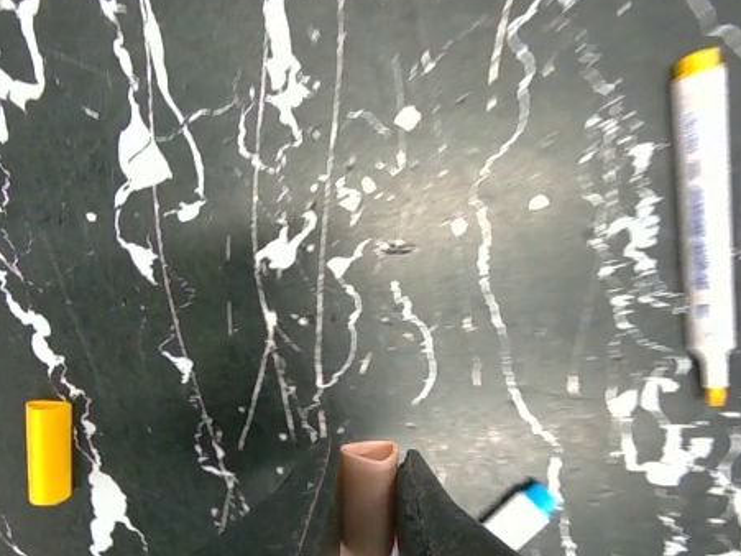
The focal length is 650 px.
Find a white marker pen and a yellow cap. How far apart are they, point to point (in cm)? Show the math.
White marker pen: at (702, 83), depth ≈ 19.4 cm
Yellow cap: at (48, 417), depth ≈ 19.0 cm
Gap across the image ≈ 22.1 cm
Depth gap = 19.4 − 19.0 = 0.4 cm
Total distance = √(gap across the image² + depth gap²) = √(22.1² + 0.4²) = 22.1 cm
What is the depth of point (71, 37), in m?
0.180
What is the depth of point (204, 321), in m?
0.199
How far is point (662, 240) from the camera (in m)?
0.211
